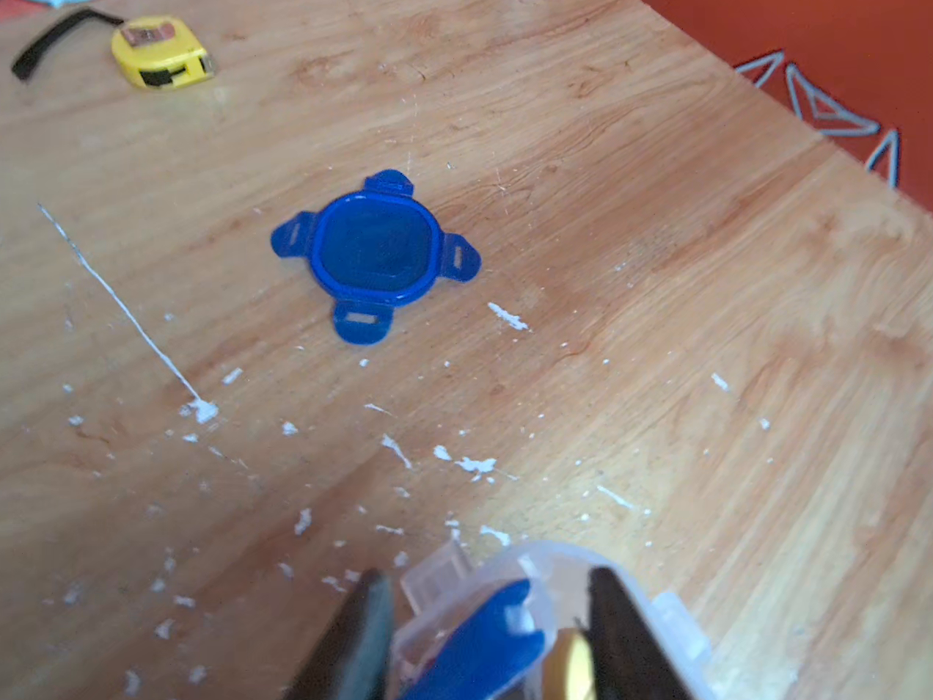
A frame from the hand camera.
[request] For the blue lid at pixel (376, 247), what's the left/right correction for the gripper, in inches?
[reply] left: 2.8 inches
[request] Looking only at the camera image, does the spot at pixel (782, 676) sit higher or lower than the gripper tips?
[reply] lower
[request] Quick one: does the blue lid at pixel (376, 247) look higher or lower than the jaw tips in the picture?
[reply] higher
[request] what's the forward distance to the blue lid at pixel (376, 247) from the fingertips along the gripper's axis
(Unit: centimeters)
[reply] about 23.7 centimeters
